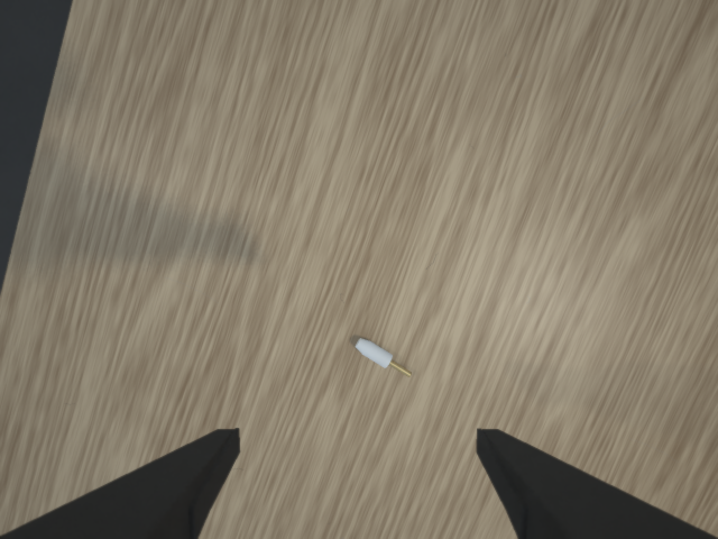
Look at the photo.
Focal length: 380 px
In the pointing direction, the distance still to close between the jaws and the spot at pixel column 716, row 371 is 15.2 cm.
Lining up the fingers on the spot at pixel column 647, row 300 means moving them 19.6 cm right and 0.7 cm up.
The axial distance from the jaws to the plug is 14.4 cm.
For the fingertips to be even with the spot at pixel column 119, row 321, the arm must advance 15.7 cm.
The side of the gripper that the plug is on is the right.
